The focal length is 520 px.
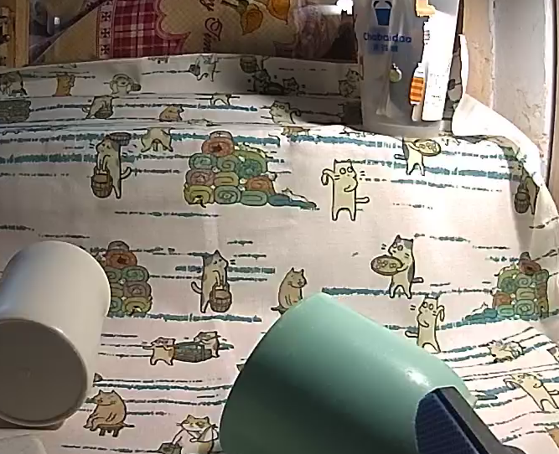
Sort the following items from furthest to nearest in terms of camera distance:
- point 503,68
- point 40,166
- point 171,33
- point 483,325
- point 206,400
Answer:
1. point 171,33
2. point 503,68
3. point 483,325
4. point 40,166
5. point 206,400

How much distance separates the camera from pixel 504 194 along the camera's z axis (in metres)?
0.46

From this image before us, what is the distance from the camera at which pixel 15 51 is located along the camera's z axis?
1.696 feet

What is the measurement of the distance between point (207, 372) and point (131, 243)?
0.461 feet

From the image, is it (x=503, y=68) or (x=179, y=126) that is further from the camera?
(x=503, y=68)

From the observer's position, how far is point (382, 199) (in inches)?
17.20

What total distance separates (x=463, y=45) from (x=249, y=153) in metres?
0.26

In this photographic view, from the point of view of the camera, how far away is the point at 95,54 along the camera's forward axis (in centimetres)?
55.6

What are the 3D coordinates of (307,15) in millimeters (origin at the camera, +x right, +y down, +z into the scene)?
(40, -260, 599)

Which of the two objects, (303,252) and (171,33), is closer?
(303,252)

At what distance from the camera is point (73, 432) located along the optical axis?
257 millimetres

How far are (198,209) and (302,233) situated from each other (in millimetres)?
89

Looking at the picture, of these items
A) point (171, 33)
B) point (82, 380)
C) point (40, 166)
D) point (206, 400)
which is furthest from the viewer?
point (171, 33)

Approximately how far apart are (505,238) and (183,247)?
30.1 centimetres

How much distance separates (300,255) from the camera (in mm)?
432

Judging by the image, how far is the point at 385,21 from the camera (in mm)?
404

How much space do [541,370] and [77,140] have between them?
42.1 centimetres

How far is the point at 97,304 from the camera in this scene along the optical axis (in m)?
0.31

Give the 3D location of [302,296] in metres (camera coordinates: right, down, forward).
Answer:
(0.020, 0.058, 0.432)

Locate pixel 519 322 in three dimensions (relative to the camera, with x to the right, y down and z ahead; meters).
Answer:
(0.231, 0.087, 0.449)

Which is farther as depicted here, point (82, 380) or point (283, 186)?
point (283, 186)

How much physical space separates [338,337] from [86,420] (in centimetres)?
16.1

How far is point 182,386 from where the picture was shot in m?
0.32
